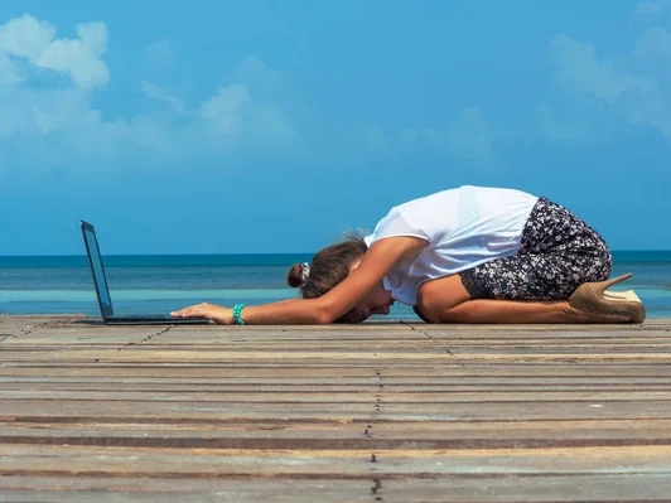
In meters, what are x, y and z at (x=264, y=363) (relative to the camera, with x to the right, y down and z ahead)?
(-0.22, 0.34, 2.92)

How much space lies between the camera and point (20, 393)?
2.33 m

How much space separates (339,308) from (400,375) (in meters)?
1.53

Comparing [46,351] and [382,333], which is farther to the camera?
[382,333]

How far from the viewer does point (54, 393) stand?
2321mm

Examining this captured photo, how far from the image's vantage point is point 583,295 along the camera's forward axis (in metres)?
4.29

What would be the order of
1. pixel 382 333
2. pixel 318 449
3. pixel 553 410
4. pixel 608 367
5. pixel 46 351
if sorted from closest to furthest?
1. pixel 318 449
2. pixel 553 410
3. pixel 608 367
4. pixel 46 351
5. pixel 382 333

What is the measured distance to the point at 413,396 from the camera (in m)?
2.26

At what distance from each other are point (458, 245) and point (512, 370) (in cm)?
157

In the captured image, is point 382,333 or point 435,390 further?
point 382,333

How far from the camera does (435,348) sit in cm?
331

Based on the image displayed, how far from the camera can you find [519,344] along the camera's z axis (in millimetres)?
3451

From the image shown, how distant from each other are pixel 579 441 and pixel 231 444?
0.64 metres

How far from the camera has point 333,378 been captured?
8.44 feet

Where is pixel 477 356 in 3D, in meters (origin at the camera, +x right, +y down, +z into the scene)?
(0.46, 0.34, 3.08)

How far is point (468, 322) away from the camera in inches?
176

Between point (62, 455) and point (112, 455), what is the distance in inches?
3.5

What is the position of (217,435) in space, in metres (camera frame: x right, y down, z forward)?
(-0.22, 0.35, 1.81)

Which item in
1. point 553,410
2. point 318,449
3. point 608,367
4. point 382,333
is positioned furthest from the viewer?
point 382,333

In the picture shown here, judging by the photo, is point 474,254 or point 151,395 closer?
point 151,395

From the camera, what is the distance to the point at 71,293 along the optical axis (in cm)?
1922

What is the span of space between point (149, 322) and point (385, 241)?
133cm

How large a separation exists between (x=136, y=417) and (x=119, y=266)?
4937 cm
